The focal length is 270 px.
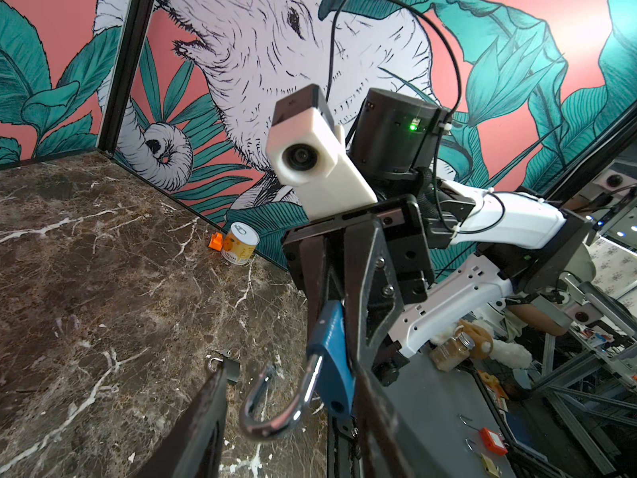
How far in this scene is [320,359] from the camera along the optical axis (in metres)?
0.118

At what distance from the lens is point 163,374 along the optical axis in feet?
1.174

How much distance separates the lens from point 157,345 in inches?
14.97

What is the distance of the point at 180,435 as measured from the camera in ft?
0.208

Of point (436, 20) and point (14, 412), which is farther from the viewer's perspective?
point (436, 20)

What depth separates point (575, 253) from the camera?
0.383 metres

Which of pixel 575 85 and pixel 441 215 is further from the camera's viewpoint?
pixel 575 85

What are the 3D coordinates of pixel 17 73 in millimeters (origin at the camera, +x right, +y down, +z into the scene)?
(-527, -271, 401)

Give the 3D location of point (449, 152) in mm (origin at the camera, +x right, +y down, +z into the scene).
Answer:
(303, -192, 666)

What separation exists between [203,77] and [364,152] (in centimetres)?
57.7

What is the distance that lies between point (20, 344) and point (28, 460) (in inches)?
4.78

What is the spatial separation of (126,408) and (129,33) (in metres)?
0.718

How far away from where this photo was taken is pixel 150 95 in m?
0.632

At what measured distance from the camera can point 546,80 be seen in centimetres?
60.5

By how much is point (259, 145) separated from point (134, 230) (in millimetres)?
348

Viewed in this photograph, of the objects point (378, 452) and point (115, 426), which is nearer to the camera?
point (378, 452)

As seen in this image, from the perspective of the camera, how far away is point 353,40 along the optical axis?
0.575 metres
